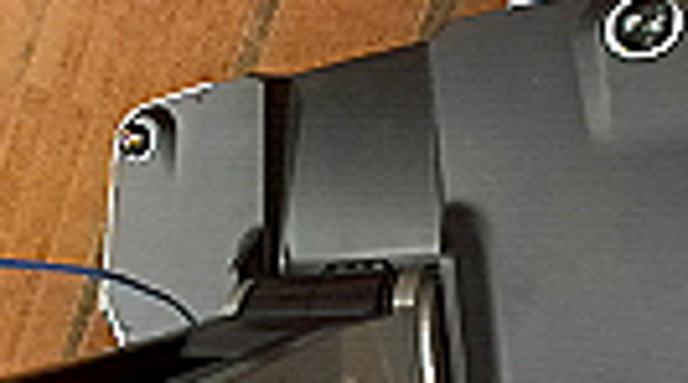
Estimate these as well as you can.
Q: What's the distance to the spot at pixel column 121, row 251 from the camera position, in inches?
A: That's 22.4in.
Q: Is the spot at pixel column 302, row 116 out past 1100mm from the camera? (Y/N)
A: N.
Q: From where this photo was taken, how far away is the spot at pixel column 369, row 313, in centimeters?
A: It's about 31.6cm away.
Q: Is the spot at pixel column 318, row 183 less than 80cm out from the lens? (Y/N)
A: Y.
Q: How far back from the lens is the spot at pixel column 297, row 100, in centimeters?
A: Approximately 55.7cm.
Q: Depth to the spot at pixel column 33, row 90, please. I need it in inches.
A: The camera is 43.6in from the spot at pixel column 33, row 90.
